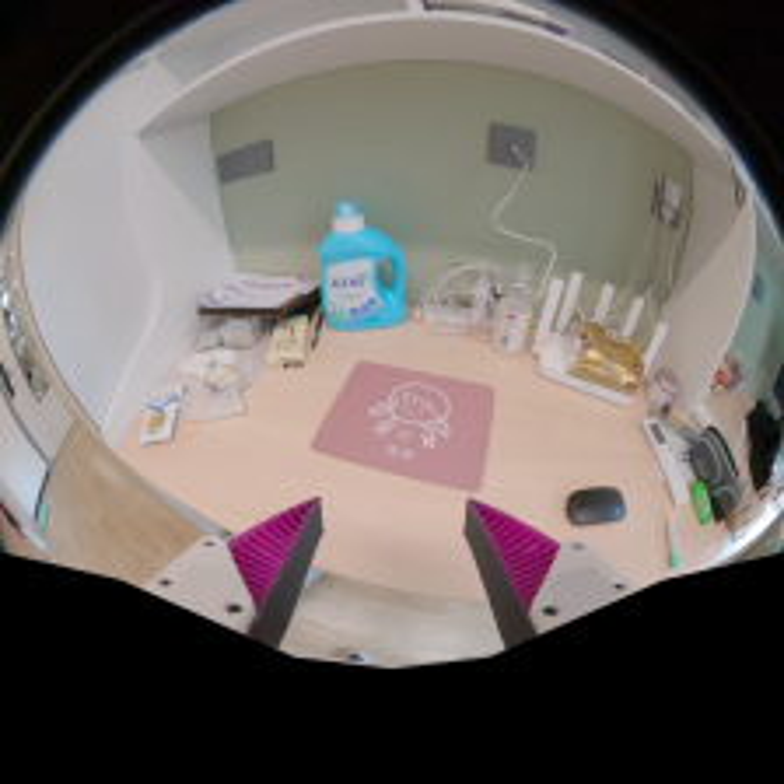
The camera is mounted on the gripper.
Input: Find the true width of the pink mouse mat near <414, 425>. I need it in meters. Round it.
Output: 0.26 m
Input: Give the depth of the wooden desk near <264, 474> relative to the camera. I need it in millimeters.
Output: 425 mm
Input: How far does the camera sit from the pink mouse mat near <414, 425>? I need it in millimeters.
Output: 482 mm
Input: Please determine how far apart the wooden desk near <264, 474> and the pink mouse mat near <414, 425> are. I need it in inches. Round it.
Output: 10 in
